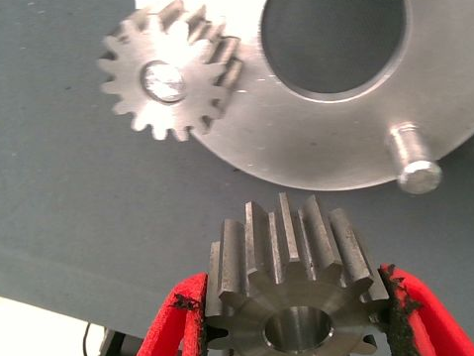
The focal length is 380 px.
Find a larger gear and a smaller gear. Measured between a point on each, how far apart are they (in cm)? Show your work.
Larger gear: pixel (295, 295), depth ≈ 8.1 cm
Smaller gear: pixel (170, 61), depth ≈ 11.3 cm
Difference in the image plane ≈ 6.9 cm
Depth difference = 11.3 − 8.1 = 3.2 cm
Total distance = √(difference in the image plane² + depth difference²) = √(6.9² + 3.2²) = 7.6 cm
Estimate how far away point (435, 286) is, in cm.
21.2
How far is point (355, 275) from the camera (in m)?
0.081
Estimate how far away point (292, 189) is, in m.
0.181
